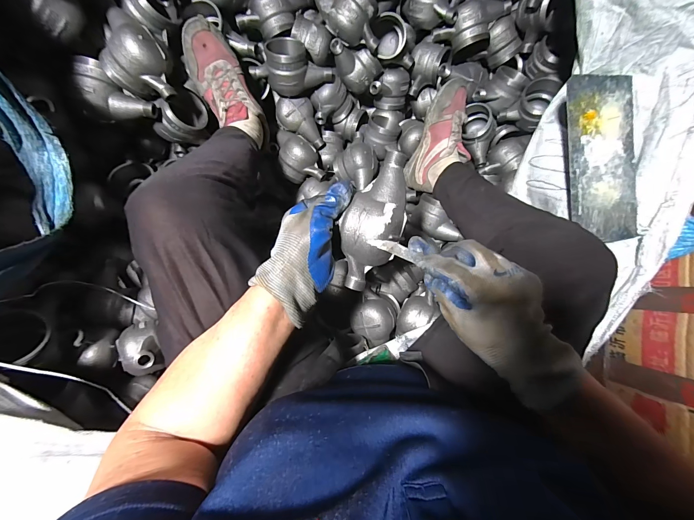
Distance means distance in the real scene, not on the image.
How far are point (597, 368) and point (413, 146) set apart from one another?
0.588m

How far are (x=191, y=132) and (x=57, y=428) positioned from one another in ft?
1.612

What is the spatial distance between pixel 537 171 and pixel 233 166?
481 millimetres

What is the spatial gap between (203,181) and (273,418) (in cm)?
22.8

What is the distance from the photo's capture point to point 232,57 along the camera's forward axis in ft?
1.675

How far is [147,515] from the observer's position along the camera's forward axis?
0.167 meters

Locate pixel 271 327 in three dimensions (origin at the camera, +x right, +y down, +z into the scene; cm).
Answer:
(-7.1, 6.4, 27.6)

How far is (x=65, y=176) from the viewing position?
0.395 meters

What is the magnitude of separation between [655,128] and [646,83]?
0.067m

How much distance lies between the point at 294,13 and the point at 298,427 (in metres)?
0.700

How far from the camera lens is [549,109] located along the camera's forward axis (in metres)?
0.488

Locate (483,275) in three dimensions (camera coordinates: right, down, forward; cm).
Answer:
(11.3, 1.3, 24.1)

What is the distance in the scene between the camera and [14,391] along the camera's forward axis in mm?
312

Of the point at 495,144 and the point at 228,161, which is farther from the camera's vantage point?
the point at 495,144

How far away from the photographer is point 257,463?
0.600ft

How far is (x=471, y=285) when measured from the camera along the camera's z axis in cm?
24.2

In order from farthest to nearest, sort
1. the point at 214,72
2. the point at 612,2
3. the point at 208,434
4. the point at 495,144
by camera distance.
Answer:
the point at 495,144, the point at 214,72, the point at 612,2, the point at 208,434

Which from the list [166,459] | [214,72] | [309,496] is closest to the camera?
[309,496]

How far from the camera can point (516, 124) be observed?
651 mm

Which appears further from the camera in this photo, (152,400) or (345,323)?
(345,323)

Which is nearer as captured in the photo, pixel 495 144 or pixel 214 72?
pixel 214 72

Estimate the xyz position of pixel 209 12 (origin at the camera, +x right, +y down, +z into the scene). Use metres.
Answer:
(-0.251, -0.450, 0.532)

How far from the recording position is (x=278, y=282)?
268 millimetres
